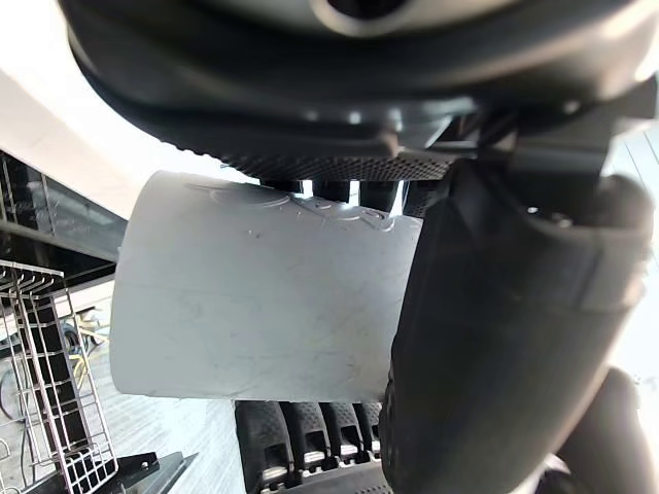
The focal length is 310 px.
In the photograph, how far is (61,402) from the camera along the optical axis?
44.5 cm

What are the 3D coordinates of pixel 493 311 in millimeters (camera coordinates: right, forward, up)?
(24, 50, -8)

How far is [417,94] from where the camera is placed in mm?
44

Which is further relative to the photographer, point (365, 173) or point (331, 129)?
point (365, 173)

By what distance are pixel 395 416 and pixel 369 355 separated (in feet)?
0.062

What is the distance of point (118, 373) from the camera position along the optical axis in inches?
3.16

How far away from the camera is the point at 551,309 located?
4.6 cm

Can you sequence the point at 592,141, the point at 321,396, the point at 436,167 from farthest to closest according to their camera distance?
the point at 321,396
the point at 436,167
the point at 592,141

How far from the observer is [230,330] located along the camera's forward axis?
0.080 meters

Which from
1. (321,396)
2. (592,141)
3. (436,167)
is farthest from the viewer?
(321,396)

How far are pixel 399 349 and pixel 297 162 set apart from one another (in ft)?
0.162

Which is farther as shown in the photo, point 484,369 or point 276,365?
point 276,365

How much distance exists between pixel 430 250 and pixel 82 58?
6.3cm

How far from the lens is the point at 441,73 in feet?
0.136

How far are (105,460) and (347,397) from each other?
0.576 m

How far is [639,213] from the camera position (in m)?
0.043

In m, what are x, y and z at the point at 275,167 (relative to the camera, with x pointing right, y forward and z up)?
(-0.017, 0.075, 0.023)

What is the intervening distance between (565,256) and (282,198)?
0.231 ft

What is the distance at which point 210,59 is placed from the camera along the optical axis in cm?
4.2

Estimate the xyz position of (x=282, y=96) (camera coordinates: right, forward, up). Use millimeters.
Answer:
(-9, 45, 25)

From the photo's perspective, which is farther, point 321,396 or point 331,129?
point 321,396

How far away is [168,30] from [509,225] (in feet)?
0.175

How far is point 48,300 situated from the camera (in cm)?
47.8
